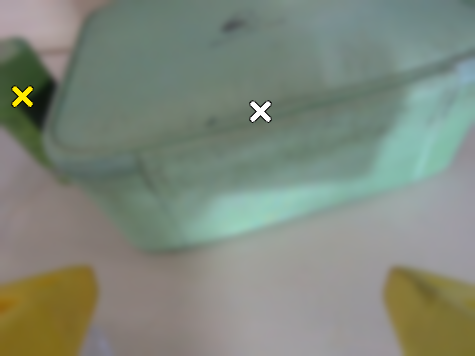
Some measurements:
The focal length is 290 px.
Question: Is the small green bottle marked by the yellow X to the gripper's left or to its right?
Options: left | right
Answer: left

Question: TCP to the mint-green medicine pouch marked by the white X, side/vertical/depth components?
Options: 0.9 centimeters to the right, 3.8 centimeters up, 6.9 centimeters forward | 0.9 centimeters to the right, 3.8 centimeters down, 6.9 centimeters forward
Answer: 0.9 centimeters to the right, 3.8 centimeters up, 6.9 centimeters forward

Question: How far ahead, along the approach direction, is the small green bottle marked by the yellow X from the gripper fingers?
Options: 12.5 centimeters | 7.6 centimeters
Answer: 12.5 centimeters

